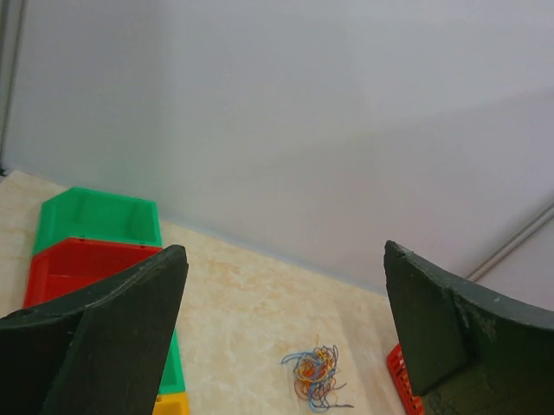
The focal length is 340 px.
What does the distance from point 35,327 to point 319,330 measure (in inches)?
28.88

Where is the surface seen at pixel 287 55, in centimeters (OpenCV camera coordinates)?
(1.1, -27.1, 59.9)

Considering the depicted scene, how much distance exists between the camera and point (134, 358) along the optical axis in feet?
0.323

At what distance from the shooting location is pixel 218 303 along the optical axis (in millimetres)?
651

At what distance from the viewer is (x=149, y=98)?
611 millimetres

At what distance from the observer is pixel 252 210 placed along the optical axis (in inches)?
30.81

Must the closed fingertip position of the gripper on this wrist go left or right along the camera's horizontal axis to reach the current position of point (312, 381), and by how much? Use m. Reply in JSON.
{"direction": "right", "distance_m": 0.054}

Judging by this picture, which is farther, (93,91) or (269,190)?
(269,190)

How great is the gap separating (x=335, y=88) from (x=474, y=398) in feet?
2.066

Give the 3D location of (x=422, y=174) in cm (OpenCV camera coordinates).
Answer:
(32.8, -7.9, 78.2)

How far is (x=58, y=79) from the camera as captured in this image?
57.5cm

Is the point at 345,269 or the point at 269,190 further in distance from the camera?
the point at 345,269

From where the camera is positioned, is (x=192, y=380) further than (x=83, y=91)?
No

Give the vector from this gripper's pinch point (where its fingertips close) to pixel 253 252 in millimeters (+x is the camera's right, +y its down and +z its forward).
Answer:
(-70, 88, 680)

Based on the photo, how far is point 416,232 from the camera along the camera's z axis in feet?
2.908

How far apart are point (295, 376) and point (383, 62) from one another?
60.2 centimetres

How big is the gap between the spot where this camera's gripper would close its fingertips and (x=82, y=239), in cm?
46.4

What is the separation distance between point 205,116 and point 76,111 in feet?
0.757

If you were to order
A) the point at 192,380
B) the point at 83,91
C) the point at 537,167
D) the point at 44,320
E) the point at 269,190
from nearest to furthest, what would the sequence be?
the point at 44,320 < the point at 192,380 < the point at 83,91 < the point at 269,190 < the point at 537,167

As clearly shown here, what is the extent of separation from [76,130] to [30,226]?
19.1 cm

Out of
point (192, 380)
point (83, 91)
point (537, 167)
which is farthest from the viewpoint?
point (537, 167)

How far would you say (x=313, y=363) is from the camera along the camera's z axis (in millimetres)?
622

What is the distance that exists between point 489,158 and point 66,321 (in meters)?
0.897

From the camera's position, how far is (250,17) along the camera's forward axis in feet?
1.826

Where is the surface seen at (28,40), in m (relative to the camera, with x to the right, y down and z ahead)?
(-0.405, -0.269, 0.536)

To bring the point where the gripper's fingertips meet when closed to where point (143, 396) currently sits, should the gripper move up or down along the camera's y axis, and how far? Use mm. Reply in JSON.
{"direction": "down", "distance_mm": 40}

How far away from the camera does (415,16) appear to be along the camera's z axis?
58.7cm
